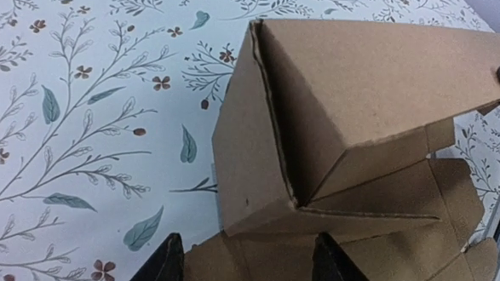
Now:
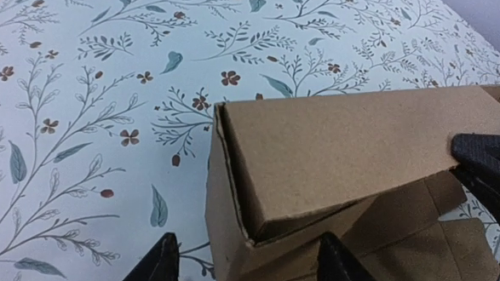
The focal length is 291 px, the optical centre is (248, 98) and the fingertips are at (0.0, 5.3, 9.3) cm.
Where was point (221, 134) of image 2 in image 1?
[259, 60]
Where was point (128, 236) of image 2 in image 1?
[158, 170]
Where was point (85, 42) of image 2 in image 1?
out of view
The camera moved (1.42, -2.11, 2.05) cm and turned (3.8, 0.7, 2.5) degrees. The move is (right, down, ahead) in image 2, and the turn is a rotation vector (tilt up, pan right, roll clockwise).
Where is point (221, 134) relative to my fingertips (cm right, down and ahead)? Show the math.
Match in image 1: (259, 60)
Lens distortion: small
Corrected for the turn = (259, 60) rotated by (-3.8, -0.7, -2.5) degrees = (254, 79)
Disparity in y = 79 - 134 = -55 px
Pixels from centre = 79 - 98 = -19 px
Depth = (focal length × move down - pixels from centre × move ahead) / disparity = (291 × (-2.11) - (-19) × 2.05) / (-55) = (-614.01 - (-38.95)) / (-55) = -575.06 / (-55) = 10.5 cm
Right of the camera = (x - centre x) × depth / focal length = (221 - 248) × 10.5 / 291 = -1.0 cm
Down from the camera = (y - centre y) × depth / focal length = (134 - 98) × 10.5 / 291 = 1.3 cm
Offset = (right, down, depth) - fingertips = (-1.0, 1.3, 10.5) - (0.0, 5.3, 9.3) = (-1.0, -4.0, 1.2) cm
Would closing now pinch that exact spot? no
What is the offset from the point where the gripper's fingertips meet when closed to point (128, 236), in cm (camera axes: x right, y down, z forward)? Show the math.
Match in image 1: (158, 170)
Lens distortion: too large to triangulate
Depth by eye ≈ 14.4 cm
Right of the camera ≈ -6.9 cm
Down from the camera ≈ 7.9 cm
Offset = (right, down, depth) - fingertips = (-6.9, 7.9, 14.4) - (0.0, 5.3, 9.3) = (-6.9, 2.6, 5.1) cm
Would closing now pinch that exact spot? no
